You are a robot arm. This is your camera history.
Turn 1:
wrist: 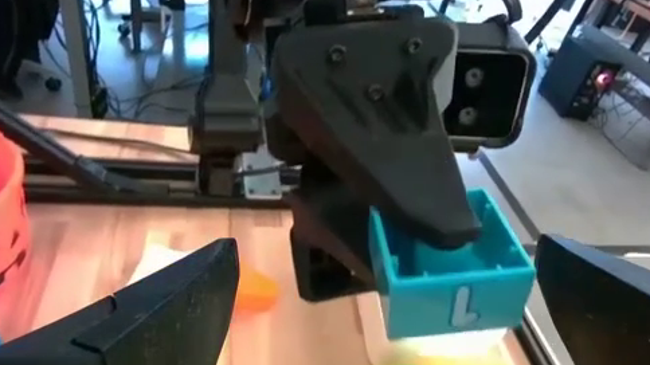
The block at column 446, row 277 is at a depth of 92 millimetres.
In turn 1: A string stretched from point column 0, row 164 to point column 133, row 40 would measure 2436 millimetres.
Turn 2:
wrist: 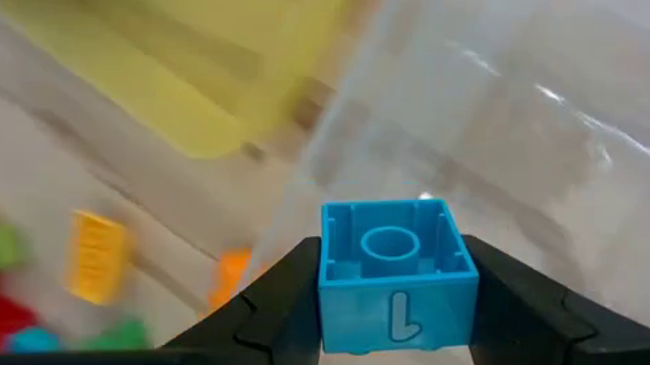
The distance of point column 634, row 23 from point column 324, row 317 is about 219 millimetres.
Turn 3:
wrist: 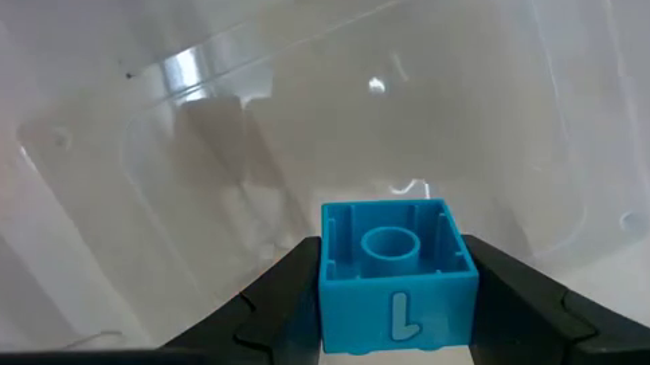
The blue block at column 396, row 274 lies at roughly 92 millimetres from the camera.
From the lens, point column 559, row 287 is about 73 millimetres away.
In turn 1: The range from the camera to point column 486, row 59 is 174 millimetres.
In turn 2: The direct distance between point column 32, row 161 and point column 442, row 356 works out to 337 millimetres.
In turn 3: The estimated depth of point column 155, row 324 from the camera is 174 millimetres.
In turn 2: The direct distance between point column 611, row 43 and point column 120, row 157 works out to 317 millimetres.
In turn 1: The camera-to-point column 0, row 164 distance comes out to 440 millimetres.
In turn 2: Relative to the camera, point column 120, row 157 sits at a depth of 325 millimetres.
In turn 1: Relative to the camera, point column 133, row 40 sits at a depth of 2602 millimetres.
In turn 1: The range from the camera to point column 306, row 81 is 125 millimetres.
